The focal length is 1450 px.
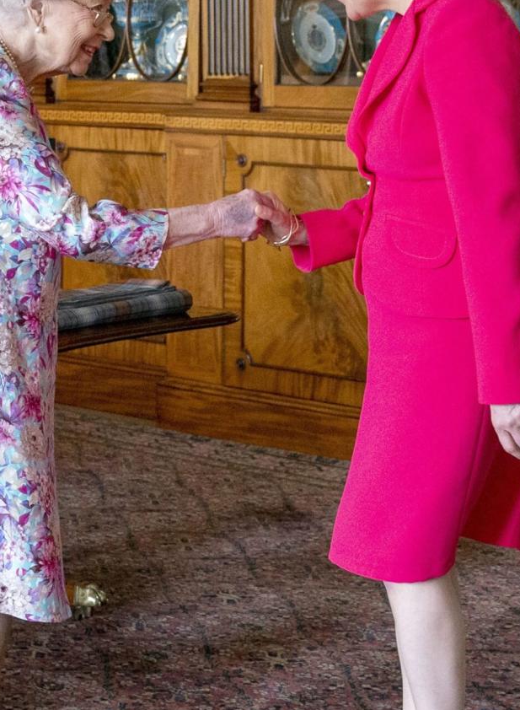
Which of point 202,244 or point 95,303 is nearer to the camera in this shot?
point 95,303

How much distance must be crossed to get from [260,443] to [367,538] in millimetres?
2861

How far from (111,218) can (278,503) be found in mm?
2296

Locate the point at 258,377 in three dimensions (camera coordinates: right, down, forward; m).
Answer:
(-0.01, 0.08, 4.96)

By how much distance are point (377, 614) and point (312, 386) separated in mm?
1524

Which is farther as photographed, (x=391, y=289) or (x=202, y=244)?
(x=202, y=244)

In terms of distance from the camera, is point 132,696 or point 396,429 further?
point 132,696

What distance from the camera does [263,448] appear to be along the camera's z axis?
4918 mm

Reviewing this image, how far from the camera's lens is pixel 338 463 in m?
4.71

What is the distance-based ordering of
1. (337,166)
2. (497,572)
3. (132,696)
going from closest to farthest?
(132,696) < (497,572) < (337,166)

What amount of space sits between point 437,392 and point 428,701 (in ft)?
1.52

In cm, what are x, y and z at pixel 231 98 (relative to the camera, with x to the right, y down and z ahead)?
(-10, -87, 490)

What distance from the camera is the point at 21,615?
2.12 metres

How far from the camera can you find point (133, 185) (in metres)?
5.36

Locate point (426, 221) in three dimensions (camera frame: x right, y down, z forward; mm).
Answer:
(231, -186, 2025)

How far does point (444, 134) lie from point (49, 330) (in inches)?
26.2

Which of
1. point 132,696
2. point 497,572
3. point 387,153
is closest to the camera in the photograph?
point 387,153

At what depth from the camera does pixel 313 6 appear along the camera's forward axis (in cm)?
477

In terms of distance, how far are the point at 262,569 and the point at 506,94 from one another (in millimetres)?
2022

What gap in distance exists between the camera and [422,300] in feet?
6.66

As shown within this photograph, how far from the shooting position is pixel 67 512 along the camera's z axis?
13.7 feet

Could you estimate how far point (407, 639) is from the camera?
2139 mm

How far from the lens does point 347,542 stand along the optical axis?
213 cm
